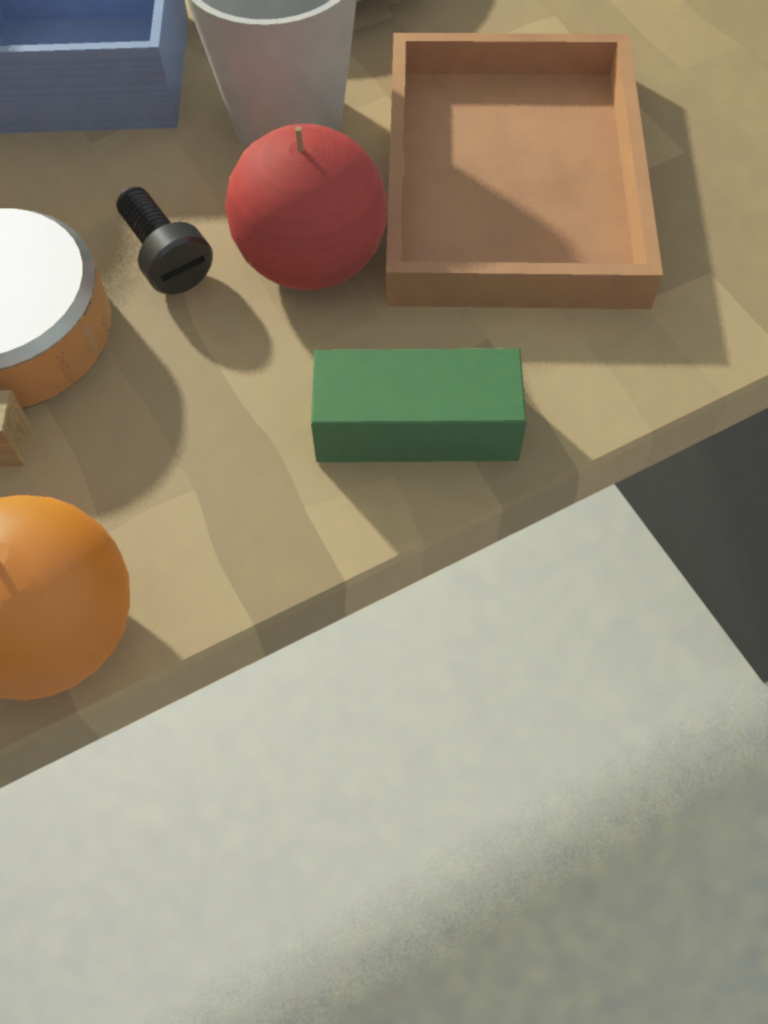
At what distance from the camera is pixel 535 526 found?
4.068 feet

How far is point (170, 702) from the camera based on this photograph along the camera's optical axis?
14.86 inches

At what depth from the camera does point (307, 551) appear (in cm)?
37.7

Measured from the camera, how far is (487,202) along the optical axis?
0.46 meters

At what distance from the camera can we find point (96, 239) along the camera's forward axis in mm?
454

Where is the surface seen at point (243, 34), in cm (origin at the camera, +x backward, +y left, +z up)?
(-41.0, 5.7, 19.5)

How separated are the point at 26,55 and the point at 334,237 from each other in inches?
7.10

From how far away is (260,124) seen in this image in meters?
0.46

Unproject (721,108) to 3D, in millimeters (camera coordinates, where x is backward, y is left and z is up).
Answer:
(-490, -165, 197)

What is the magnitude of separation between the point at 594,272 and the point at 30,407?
0.781ft

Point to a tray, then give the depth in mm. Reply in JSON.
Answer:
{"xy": [518, 174], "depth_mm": 466}

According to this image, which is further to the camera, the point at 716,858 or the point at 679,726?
the point at 679,726

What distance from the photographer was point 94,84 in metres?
0.47

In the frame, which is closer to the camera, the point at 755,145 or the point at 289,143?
the point at 289,143

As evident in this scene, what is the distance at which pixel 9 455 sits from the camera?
15.32 inches

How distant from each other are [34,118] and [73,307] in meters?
0.15

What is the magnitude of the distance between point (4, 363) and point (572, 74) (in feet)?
1.02

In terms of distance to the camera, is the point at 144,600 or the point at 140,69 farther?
the point at 140,69
